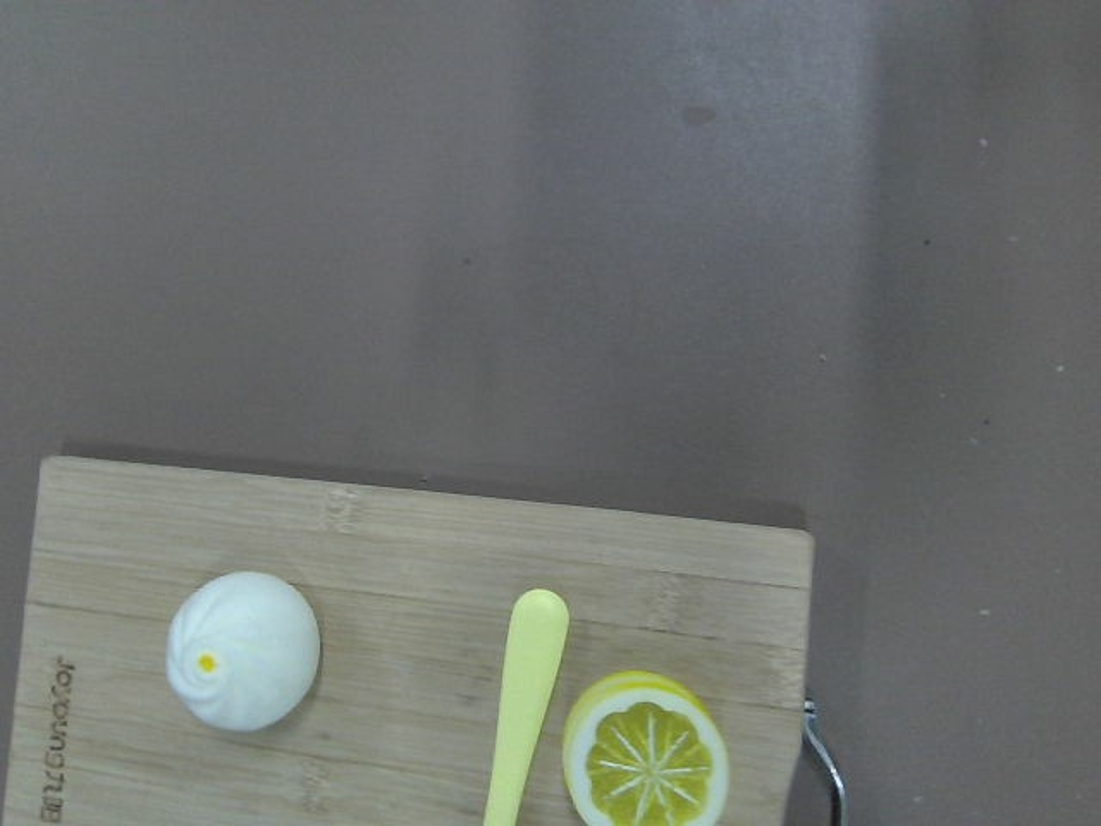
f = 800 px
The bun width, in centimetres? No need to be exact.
6
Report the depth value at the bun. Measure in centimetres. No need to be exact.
29
